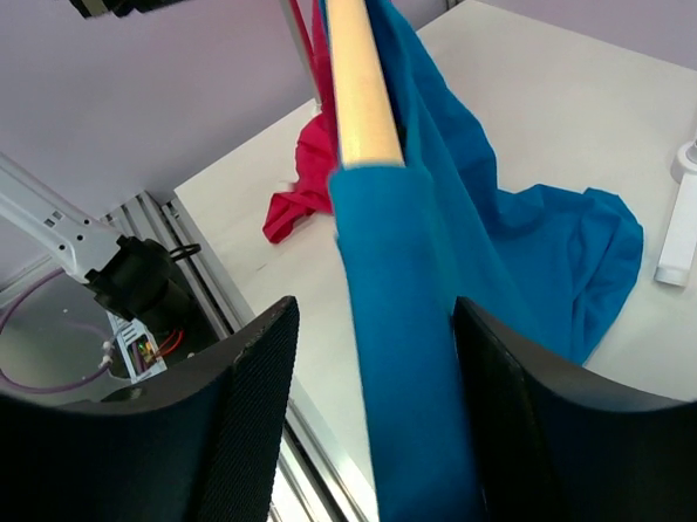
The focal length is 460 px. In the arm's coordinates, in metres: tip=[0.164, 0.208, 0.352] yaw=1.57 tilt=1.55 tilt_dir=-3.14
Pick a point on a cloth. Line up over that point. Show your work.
Cloth: pixel (430, 234)
Spot straight below the gripper: (374, 305)
Gap right in the picture ≈ 0.024 m
Gap up in the picture ≈ -0.006 m, ignoring height (the point only appears above the landing spot because of the viewpoint)
Picture right, in the arm's axes = (cos(yaw), sin(yaw)) = (cos(1.57), sin(1.57)) = (0.001, 1.000)
Picture up, in the arm's axes = (-sin(yaw), cos(yaw)) = (-1.000, 0.001)
Move = gap right * picture right + gap up * picture up = 0.024 * (0.001, 1.000) + (-0.006) * (-1.000, 0.001) = (0.006, 0.024) m
Target = tip + move = (0.164, 0.208) + (0.006, 0.024) = (0.170, 0.232) m
Length of the move = sqrt(0.006^2 + 0.024^2) = 0.025 m
Already lined up (within 0.02 m)? 0.025 >= 0.02, so no
